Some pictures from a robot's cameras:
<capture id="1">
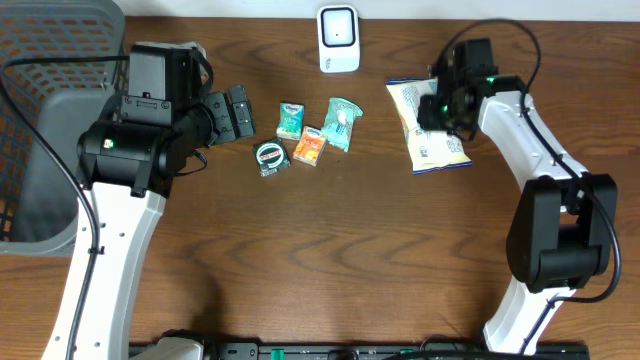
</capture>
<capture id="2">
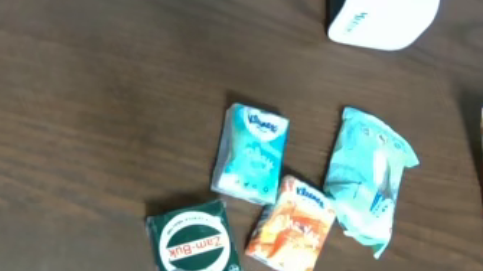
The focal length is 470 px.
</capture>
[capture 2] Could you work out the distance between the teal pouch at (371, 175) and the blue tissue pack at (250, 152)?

Roughly 106 millimetres in a straight line.

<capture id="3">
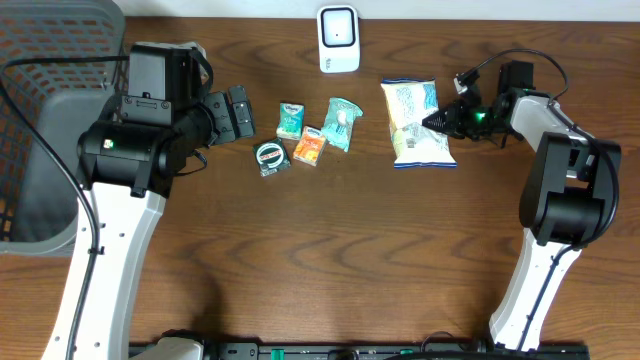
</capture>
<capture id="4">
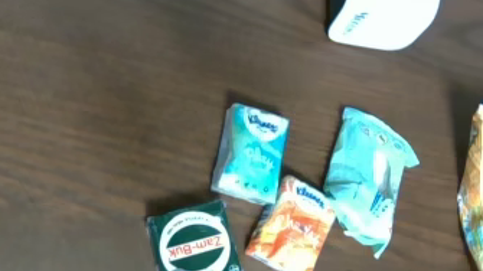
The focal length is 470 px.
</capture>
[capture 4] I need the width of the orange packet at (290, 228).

I'd say 55 millimetres.

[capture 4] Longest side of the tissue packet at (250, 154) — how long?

My estimate is 76 millimetres.

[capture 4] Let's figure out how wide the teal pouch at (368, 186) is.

61 millimetres or so.

